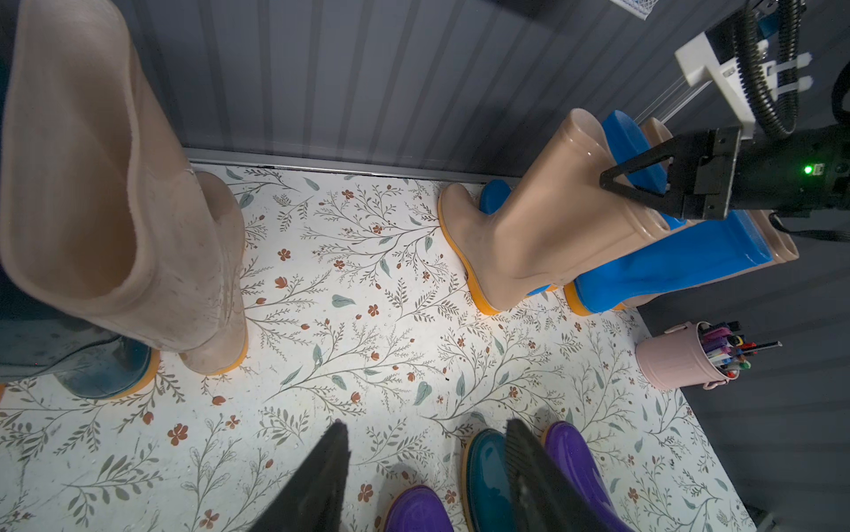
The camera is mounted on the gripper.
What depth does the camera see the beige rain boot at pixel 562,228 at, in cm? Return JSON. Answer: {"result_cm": 37.1}
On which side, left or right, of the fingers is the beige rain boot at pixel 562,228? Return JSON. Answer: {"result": "right"}
